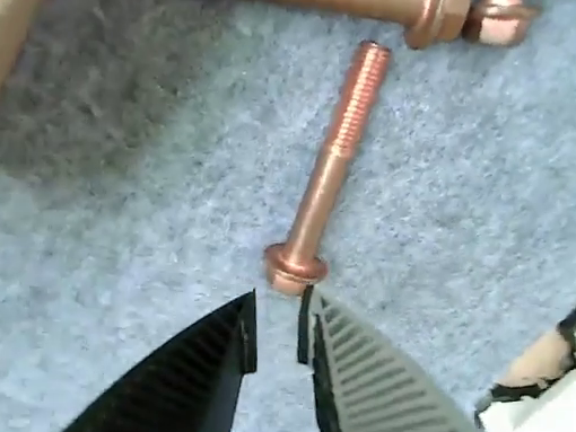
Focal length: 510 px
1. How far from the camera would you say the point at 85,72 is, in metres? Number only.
0.120
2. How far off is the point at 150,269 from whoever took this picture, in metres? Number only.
0.153
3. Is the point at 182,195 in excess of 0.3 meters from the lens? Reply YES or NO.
NO
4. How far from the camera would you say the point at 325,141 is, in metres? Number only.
0.140
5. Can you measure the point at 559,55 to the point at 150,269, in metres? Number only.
0.130
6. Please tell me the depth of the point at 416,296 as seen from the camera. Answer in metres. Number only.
0.182
